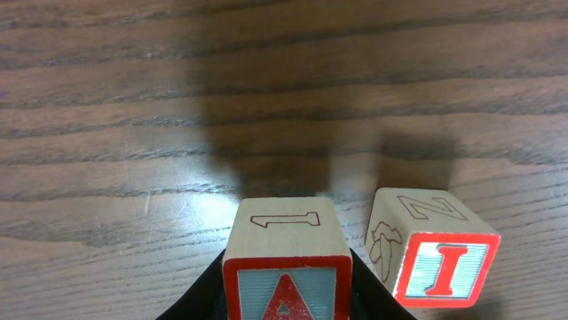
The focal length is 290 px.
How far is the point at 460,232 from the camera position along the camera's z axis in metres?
0.085

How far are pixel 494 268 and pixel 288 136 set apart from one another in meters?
0.115

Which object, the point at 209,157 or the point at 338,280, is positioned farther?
the point at 209,157

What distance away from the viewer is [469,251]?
8.7 cm

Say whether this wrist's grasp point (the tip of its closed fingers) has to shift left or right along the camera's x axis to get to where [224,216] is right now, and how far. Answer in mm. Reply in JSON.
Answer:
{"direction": "left", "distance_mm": 24}

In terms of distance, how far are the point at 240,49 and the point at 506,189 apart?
0.385 feet

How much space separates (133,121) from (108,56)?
0.071 feet

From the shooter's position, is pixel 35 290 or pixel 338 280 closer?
pixel 338 280

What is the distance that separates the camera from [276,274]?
70mm

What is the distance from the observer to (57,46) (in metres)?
0.090

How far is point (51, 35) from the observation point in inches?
3.49

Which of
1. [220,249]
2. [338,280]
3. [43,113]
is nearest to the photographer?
[338,280]

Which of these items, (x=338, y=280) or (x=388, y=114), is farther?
(x=388, y=114)

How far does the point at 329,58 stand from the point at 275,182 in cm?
4.8

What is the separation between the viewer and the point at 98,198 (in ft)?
0.357

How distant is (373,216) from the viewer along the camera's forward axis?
0.370ft

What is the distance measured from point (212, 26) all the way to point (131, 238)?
87 millimetres

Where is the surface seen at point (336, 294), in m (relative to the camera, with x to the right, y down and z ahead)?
(0.013, 0.033, 0.072)

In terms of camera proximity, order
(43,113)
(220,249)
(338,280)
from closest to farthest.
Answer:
1. (338,280)
2. (43,113)
3. (220,249)

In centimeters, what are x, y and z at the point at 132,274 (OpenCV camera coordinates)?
(-6.5, 4.8, 12.2)

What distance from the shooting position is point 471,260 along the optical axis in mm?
88

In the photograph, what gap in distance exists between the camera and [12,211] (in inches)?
4.28

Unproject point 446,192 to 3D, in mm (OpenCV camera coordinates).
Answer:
(63, 12, 112)

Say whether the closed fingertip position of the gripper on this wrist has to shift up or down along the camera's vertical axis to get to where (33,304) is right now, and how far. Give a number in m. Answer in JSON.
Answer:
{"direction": "down", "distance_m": 0.029}

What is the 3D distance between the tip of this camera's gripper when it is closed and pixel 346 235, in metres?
0.036

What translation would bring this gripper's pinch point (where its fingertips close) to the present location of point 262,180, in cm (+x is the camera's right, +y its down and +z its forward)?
(-0.8, -2.6, 1.4)

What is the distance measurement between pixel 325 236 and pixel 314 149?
0.127 feet
